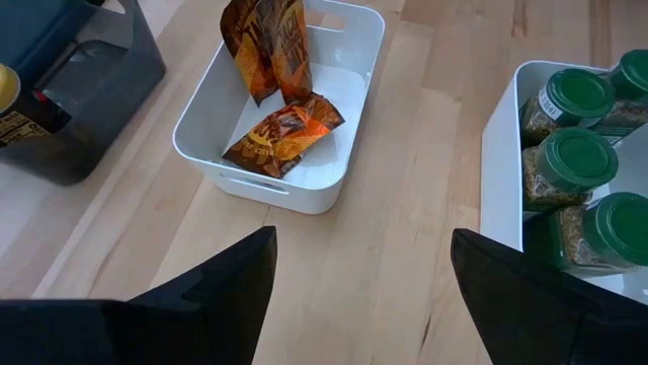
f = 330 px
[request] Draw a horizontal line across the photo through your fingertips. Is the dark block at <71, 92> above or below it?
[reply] above
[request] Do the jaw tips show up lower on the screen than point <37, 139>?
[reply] yes
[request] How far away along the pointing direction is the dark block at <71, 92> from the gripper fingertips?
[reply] about 0.287 metres
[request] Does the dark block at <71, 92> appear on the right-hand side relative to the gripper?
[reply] no
